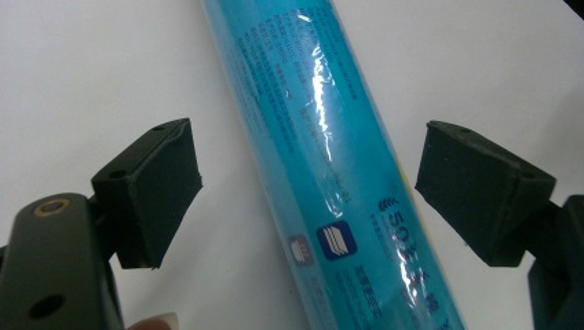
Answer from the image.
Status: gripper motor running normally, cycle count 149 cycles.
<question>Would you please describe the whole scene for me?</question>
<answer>A shiny blue cylindrical package with printed text and a small logo lies on a plain, pale surface. Two dark gripper jaws are open on either side of it, and a fingertip is just visible at the bottom edge.</answer>
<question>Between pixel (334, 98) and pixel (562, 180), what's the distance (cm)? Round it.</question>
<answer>20 centimeters.</answer>
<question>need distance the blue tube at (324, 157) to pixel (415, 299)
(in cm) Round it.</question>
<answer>6 centimeters.</answer>
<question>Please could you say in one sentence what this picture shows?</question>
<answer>The picture shows a glossy blue tube-shaped package lying on a light surface between the open jaws of a gripper.</answer>
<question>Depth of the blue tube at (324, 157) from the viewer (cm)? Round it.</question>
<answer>10 centimeters.</answer>
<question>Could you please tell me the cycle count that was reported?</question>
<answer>The reported cycle count is 149 cycles.</answer>
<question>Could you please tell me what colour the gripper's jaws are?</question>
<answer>The gripper's jaws are black.</answer>
